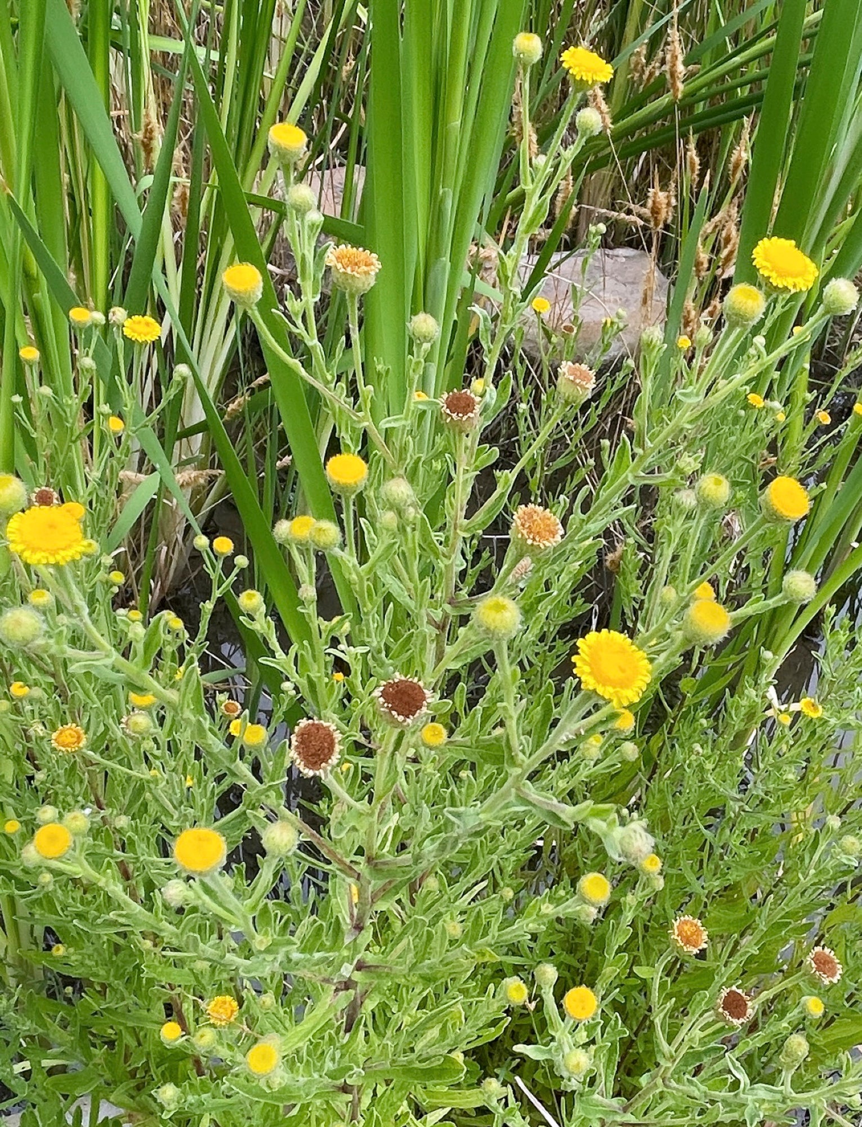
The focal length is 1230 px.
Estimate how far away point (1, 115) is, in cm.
40.0
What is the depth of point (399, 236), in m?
0.411
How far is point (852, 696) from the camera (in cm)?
44.3
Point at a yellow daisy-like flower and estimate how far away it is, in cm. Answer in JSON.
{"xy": [612, 667], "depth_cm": 32.2}
